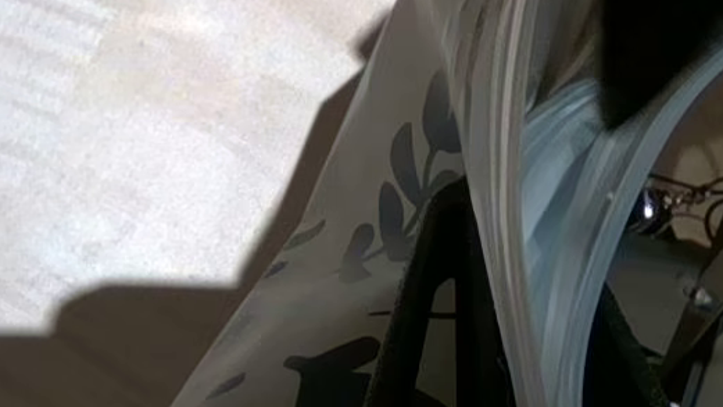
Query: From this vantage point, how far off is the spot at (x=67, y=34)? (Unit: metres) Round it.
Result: approx. 0.24 metres
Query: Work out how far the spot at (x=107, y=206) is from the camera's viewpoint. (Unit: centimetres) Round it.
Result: approx. 24 centimetres
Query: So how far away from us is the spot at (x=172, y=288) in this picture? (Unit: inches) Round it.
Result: approx. 9 inches
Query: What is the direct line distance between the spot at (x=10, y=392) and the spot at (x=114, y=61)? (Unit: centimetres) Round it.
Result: approx. 9 centimetres
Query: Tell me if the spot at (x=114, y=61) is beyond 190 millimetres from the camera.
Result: yes
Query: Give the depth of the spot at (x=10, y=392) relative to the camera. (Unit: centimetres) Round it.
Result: approx. 22 centimetres
